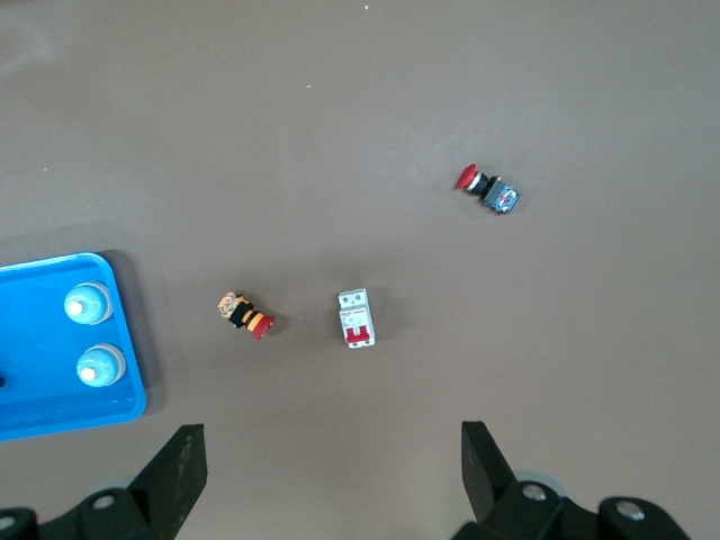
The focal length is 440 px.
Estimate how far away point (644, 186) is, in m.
0.592
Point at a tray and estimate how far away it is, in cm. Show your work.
Pixel: (46, 399)
Opposite edges: (48, 259), (74, 429)
Span in pixels = sqrt((74 - 48)**2 + (429 - 259)**2) = 172 px
Real span ~ 26.3 cm
Distance from the camera = focal length * real span / span in pixels = 440 * 26.3 / 172 = 67.3 cm
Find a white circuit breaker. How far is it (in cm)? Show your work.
Pixel: (356, 320)
Opposite edges: (350, 291), (361, 347)
Span in pixels = sqrt((361 - 350)**2 + (347 - 291)**2) = 57 px
Real span ~ 7.6 cm
Distance from the camera = focal length * real span / span in pixels = 440 * 7.6 / 57 = 58.7 cm
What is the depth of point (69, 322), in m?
0.666
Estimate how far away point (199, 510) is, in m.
0.711
